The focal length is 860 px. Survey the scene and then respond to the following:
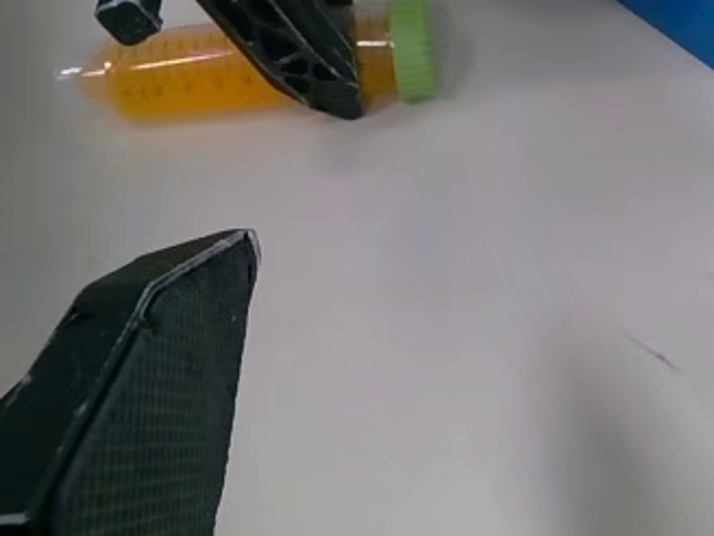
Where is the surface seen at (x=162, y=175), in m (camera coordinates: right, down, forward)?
(-0.056, -0.027, 0.259)

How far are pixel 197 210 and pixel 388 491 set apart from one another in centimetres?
10.3

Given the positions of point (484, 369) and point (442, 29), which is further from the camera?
point (442, 29)

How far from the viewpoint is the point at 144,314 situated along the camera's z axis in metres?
0.076

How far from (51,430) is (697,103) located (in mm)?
246

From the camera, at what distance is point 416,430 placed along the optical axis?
0.193 meters

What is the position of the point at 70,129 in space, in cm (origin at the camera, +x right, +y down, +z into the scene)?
(-8.8, -4.3, 27.8)

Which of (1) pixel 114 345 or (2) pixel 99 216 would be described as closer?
(1) pixel 114 345

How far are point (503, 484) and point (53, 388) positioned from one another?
5.17 inches

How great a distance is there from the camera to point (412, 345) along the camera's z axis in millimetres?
209

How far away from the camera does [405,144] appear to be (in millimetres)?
258

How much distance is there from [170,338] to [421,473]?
11.8 cm

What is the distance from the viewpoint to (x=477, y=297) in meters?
0.216

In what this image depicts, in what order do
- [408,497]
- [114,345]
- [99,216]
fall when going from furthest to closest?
[99,216] > [408,497] > [114,345]

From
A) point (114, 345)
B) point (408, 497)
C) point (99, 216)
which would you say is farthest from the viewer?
point (99, 216)

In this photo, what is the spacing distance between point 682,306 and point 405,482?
8.2cm

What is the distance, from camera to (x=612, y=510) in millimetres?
176

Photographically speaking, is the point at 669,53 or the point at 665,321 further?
the point at 669,53

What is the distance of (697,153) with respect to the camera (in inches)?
9.73

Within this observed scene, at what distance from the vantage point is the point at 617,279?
0.215m

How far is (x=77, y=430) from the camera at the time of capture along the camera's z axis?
6.5 cm

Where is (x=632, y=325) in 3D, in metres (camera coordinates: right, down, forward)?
(0.067, 0.014, 0.205)

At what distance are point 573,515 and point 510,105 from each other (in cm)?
13.8
